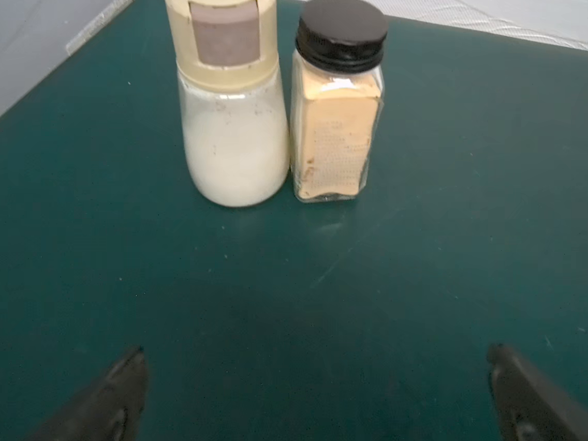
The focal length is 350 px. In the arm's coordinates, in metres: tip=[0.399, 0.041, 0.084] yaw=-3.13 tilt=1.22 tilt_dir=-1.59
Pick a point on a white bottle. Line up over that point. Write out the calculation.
White bottle: at (220, 1)
Going straight down, the gripper lands at: (301, 424)
Gap right in the picture ~ -0.041 m
Gap up in the picture ~ 0.122 m
Picture right, in the arm's axes = (cos(yaw), sin(yaw)) = (cos(-3.13), sin(-3.13)) = (-1.000, -0.012)
Picture up, in the arm's axes = (-sin(yaw), cos(yaw)) = (0.012, -1.000)
Move = gap right * picture right + gap up * picture up = -0.041 * (-1.000, -0.012) + 0.122 * (0.012, -1.000) = (0.042, -0.122) m
Goal = tip + move = (0.399, 0.041) + (0.042, -0.122) = (0.441, -0.081) m
Distance to move = sqrt(0.042**2 + (-0.122)**2) = 0.129 m
Lined up before the move (within 0.02 m)? 0.129 >= 0.02, so no
